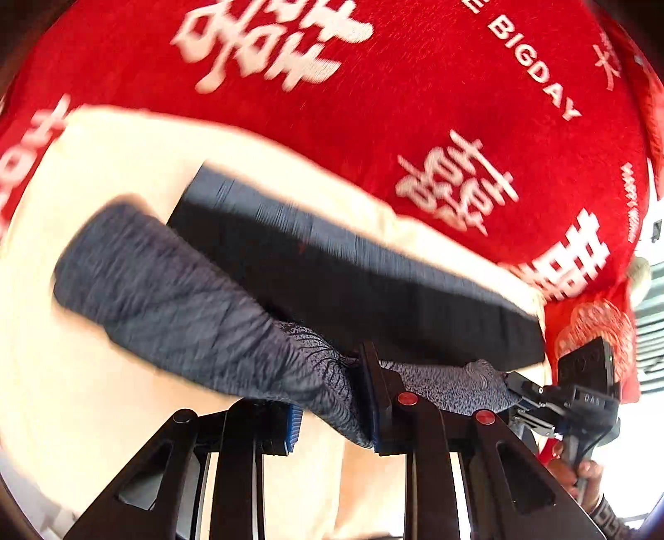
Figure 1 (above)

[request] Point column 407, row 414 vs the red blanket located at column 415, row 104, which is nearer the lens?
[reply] point column 407, row 414
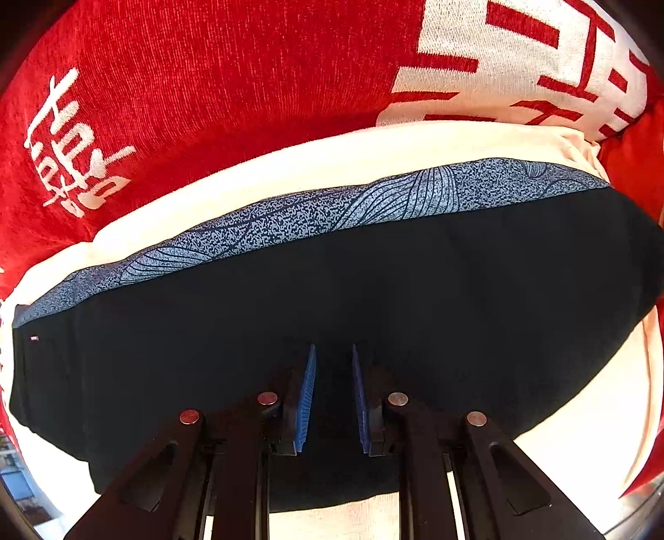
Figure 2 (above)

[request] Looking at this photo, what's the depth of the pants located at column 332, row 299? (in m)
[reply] About 0.140 m from the camera.
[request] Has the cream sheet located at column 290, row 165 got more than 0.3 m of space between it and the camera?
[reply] no
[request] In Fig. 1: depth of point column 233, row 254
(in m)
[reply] Roughly 0.205 m from the viewpoint.
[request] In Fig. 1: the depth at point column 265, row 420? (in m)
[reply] 0.077 m or so.
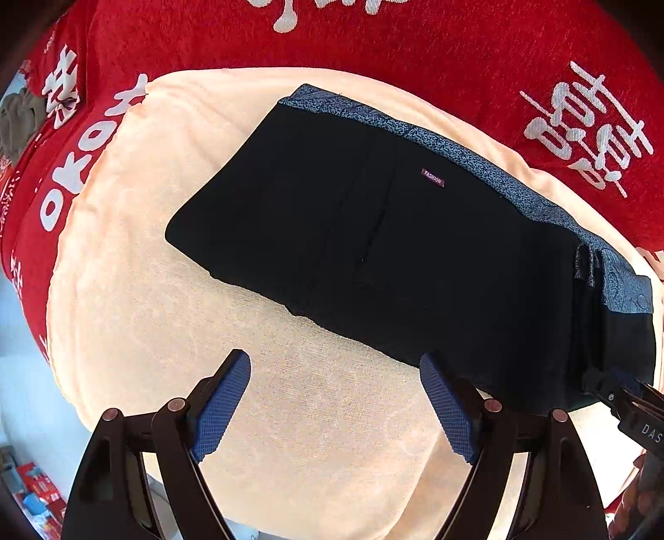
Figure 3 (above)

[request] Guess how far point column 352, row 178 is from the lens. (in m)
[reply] 0.165 m from the camera.
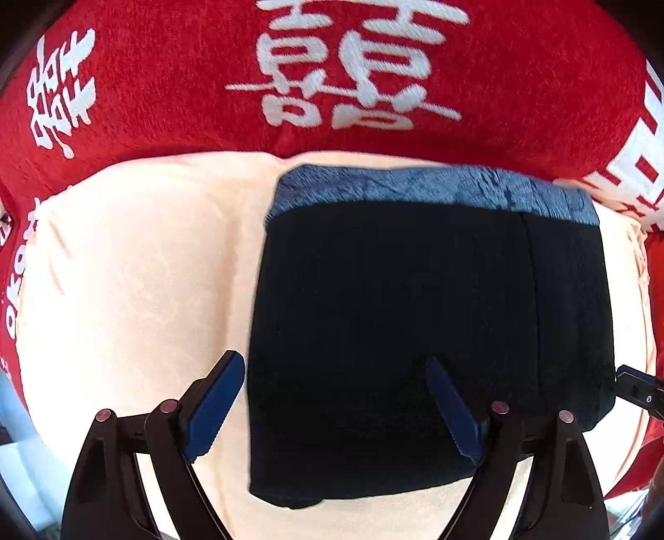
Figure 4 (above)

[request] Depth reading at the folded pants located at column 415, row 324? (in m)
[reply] 0.130 m or so.
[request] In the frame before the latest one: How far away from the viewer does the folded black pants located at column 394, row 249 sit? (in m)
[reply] It's 0.161 m away.
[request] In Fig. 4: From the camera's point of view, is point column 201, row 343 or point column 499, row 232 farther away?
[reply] My answer is point column 201, row 343.
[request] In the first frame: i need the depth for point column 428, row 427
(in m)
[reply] Somewhere near 0.067 m.
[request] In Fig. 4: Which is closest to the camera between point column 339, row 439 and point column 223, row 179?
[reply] Point column 339, row 439 is closest.
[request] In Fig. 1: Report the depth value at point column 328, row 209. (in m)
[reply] Close to 0.268 m.
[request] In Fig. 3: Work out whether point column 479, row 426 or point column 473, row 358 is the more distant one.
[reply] Point column 473, row 358 sits farther back.
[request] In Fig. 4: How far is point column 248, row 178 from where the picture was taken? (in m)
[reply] It's roughly 0.201 m from the lens.
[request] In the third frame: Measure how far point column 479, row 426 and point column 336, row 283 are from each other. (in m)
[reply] approx 0.111 m
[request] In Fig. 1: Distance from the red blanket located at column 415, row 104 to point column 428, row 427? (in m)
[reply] That's roughly 0.292 m.
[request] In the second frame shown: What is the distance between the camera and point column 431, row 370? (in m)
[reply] Estimated at 0.124 m.
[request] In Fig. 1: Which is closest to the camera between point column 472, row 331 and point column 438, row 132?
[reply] Point column 438, row 132 is the nearer one.
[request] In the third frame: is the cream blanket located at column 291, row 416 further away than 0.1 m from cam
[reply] yes
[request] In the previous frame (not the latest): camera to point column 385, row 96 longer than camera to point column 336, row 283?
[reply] yes
